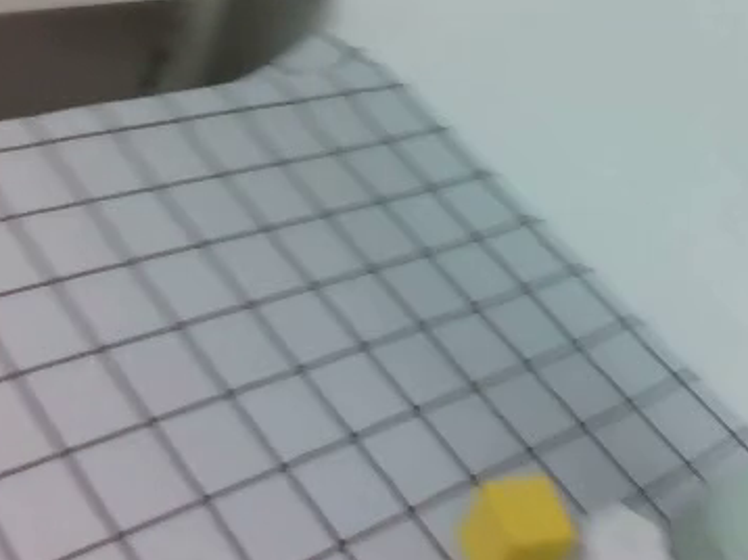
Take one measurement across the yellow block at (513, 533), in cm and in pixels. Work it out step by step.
Actual size ≈ 4.3 cm
Edges: (465, 553), (564, 513)
Size in pixels = √((564 − 465)² + (553 − 513)²) = 107 px
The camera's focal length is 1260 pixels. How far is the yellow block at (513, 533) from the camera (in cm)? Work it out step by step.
Distance = focal length × actual size ÷ size in pixels = 1260 × 4.3 ÷ 107 = 50.6 cm
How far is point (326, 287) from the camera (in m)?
0.601
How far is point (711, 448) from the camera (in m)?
0.619
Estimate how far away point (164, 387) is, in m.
0.525
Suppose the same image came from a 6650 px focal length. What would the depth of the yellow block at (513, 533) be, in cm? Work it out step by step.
Distance = focal length × actual size ÷ size in pixels = 6650 × 4.3 ÷ 107 = 267.2 cm
